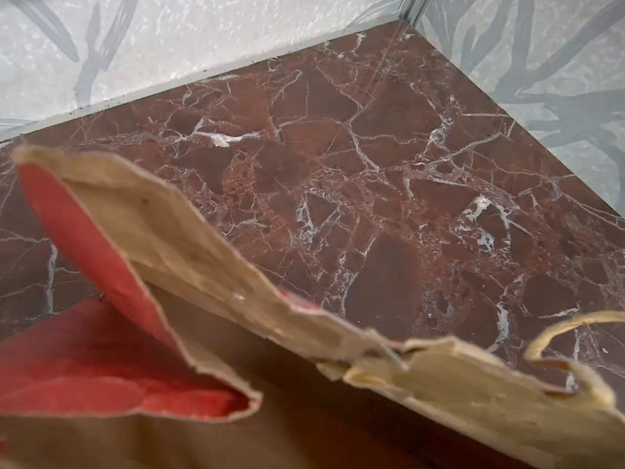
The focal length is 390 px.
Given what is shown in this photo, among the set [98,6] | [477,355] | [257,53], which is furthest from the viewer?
[257,53]

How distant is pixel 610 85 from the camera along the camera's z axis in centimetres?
67.3

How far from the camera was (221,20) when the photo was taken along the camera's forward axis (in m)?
0.54

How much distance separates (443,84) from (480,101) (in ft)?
0.20

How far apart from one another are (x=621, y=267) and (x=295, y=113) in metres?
0.45

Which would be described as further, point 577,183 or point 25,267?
point 577,183

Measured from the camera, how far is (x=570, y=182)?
0.65m

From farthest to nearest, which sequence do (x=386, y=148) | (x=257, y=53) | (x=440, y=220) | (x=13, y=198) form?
(x=257, y=53) > (x=386, y=148) > (x=440, y=220) > (x=13, y=198)

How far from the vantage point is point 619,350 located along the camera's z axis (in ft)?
1.68

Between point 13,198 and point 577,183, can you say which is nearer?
point 13,198

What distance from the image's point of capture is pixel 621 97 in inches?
26.35

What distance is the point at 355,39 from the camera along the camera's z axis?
0.69 meters

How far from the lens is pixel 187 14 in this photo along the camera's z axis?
1.637ft

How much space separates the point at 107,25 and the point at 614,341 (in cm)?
66.4

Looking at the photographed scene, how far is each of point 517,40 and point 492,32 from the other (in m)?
0.04

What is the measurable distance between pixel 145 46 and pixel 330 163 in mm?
273

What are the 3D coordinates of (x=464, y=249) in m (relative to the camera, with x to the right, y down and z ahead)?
(0.172, 0.020, 0.520)

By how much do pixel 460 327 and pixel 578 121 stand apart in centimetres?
42.6

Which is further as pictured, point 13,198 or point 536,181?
point 536,181

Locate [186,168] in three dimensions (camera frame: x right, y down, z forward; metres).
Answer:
(-0.151, -0.073, 0.448)

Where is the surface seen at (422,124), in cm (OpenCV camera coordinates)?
(14.5, -14.3, 62.3)

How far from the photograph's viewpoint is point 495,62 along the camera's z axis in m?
0.76

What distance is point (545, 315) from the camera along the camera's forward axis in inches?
19.85
